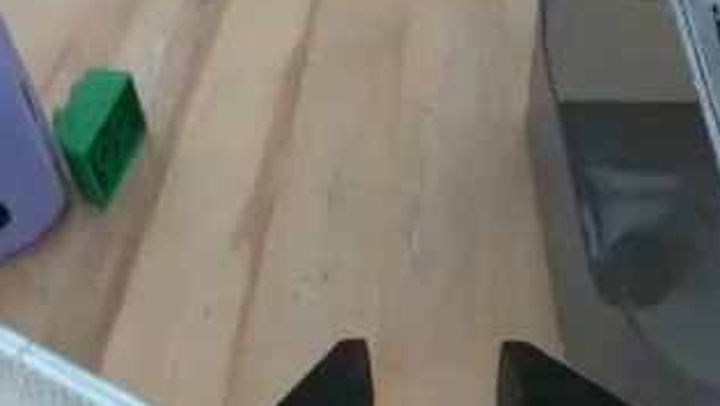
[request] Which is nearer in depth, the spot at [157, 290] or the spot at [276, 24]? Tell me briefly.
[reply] The spot at [157, 290], by the look of it.
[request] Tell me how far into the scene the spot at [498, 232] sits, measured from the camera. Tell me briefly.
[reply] Roughly 29.0 centimeters.
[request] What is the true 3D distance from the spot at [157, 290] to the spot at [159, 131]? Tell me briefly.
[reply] roughly 8.5 centimeters
